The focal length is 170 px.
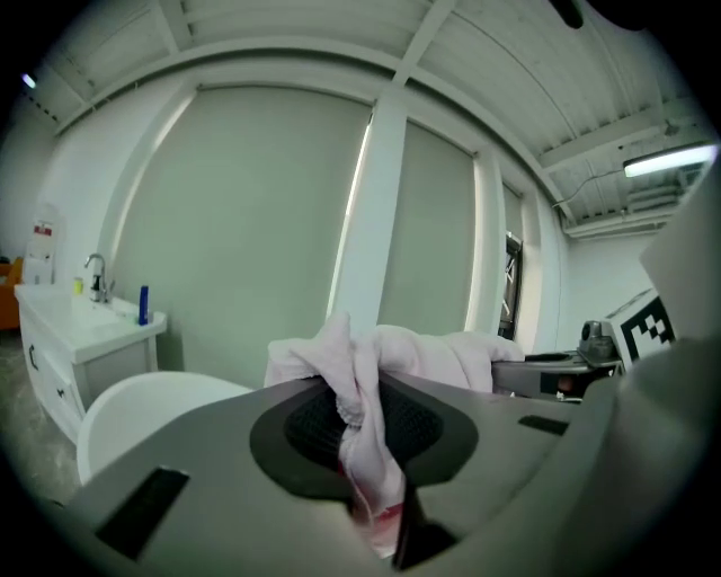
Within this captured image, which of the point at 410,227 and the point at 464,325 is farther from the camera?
the point at 464,325

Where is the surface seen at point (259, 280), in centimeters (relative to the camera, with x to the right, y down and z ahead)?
(-50.6, -4.7, 79.5)

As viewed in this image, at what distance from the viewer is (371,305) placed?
78.9 cm

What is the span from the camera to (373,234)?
2.597 ft

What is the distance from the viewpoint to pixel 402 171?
986 millimetres

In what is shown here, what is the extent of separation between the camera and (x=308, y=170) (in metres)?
0.840

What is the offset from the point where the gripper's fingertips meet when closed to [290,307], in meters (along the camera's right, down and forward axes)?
(-0.363, 0.039, 0.729)

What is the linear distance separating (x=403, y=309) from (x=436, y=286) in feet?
0.923

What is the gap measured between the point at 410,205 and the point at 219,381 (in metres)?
1.392

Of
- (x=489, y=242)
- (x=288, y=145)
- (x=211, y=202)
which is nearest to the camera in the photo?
(x=211, y=202)

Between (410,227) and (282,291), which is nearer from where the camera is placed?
(282,291)

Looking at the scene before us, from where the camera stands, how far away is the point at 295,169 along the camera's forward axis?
82.1 cm

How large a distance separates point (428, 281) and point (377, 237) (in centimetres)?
47.4

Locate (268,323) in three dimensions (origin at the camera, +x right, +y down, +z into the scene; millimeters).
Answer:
(-465, 179, 809)

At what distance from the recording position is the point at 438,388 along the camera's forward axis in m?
0.069

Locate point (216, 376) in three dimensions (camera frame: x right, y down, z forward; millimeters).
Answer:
(-790, 489, 720)

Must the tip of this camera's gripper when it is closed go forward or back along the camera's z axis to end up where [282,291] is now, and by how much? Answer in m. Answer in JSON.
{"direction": "forward", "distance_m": 0.717}

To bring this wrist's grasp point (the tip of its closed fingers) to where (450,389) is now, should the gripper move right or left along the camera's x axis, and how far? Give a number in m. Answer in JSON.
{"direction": "right", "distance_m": 0.034}

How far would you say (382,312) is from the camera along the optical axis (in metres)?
0.968

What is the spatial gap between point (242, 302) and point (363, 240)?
684mm

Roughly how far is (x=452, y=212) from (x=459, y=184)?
296mm

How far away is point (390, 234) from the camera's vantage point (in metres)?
0.812

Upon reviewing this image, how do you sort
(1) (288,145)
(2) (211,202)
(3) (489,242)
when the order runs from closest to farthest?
1. (2) (211,202)
2. (1) (288,145)
3. (3) (489,242)

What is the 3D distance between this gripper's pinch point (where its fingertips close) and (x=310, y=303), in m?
0.800

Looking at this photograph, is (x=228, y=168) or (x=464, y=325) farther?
(x=464, y=325)

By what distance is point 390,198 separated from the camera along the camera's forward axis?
815 millimetres

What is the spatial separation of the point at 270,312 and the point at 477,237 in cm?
149.8
